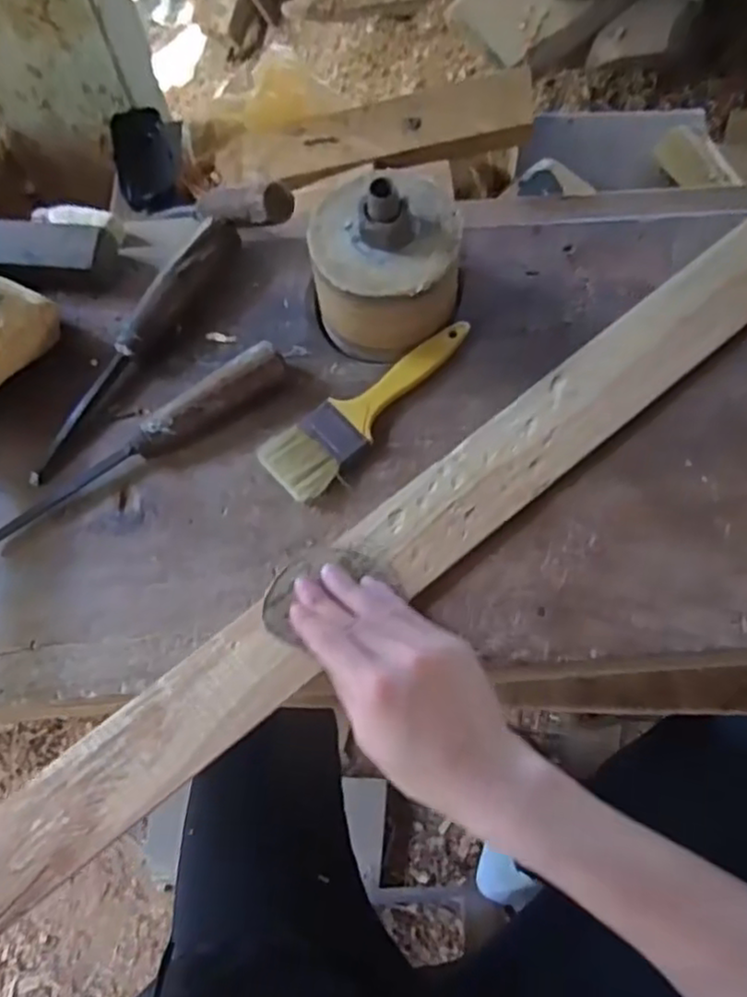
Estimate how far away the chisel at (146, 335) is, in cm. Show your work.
Endpoints: (236, 229), (29, 479)
True size ≈ 23.7 cm
Apparent size = √((236 - 29)² + (479 - 229)²) = 325 px
Focal length ≈ 690 px
Depth = focal length × true size / apparent size = 690 × 23.7 / 325 = 50.3 cm
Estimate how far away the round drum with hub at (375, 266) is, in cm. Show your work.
Endpoints: (387, 170), (386, 363)
True size ≈ 13.4 cm
Apparent size = √((387 - 386)² + (363 - 170)²) = 193 px
Depth = focal length × true size / apparent size = 690 × 13.4 / 193 = 47.9 cm
